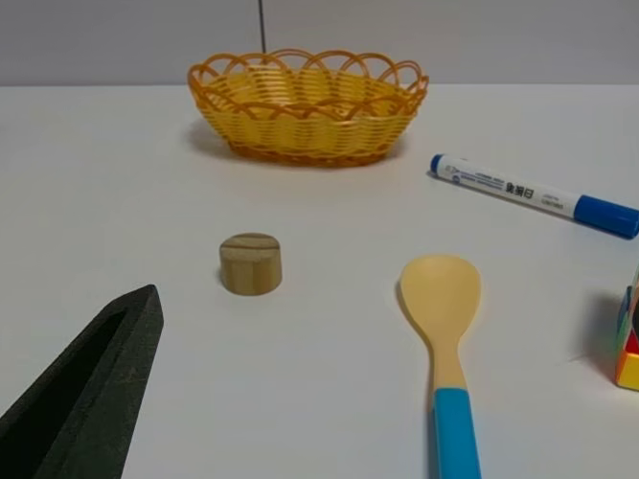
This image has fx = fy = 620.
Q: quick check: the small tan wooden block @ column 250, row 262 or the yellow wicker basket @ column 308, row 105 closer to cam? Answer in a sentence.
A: For the small tan wooden block @ column 250, row 262 versus the yellow wicker basket @ column 308, row 105, closer to the camera is the small tan wooden block.
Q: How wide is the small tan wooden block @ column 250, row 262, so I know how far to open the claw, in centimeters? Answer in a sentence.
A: Width-wise, the small tan wooden block @ column 250, row 262 comes in at 3.2 cm.
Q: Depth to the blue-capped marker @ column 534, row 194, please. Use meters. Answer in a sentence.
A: The camera sees the blue-capped marker @ column 534, row 194 at a depth of 0.396 m.
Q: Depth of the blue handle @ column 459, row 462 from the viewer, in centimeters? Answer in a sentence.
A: Seen from the camera, the blue handle @ column 459, row 462 lies at a depth of 22.3 cm.
